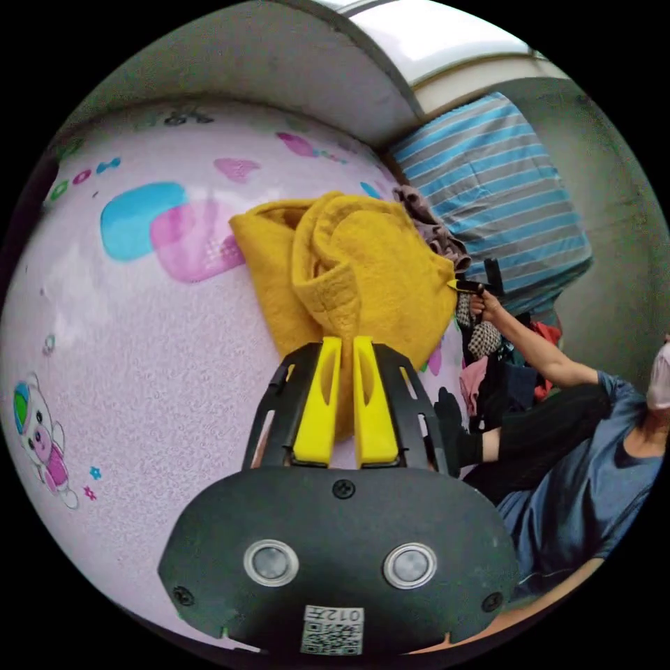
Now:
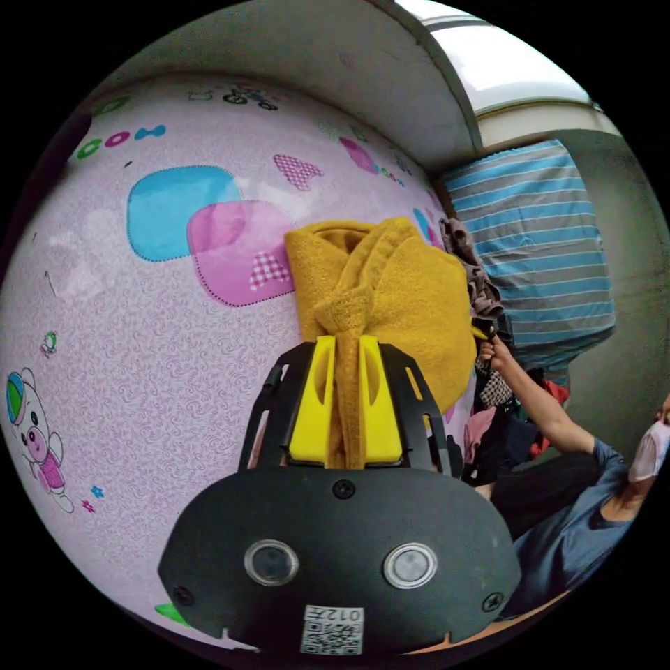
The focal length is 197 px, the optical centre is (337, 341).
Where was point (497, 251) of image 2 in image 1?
[456, 209]
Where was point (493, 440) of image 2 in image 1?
[492, 388]
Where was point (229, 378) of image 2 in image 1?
[196, 341]
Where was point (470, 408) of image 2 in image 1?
[460, 361]
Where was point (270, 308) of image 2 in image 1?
[223, 280]
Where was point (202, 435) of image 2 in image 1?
[178, 395]
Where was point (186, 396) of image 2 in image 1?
[162, 362]
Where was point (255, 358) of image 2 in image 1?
[216, 322]
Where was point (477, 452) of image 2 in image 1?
[478, 402]
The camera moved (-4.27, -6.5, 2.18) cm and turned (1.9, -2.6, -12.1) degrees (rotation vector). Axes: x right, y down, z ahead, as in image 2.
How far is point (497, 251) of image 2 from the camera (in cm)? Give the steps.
Match in image 1: (456, 209)
Lens distortion: too large to triangulate
Depth ≈ 91.2 cm
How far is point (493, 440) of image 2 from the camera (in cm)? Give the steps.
Match in image 1: (492, 388)
Lens distortion: too large to triangulate
Depth ≈ 70.0 cm
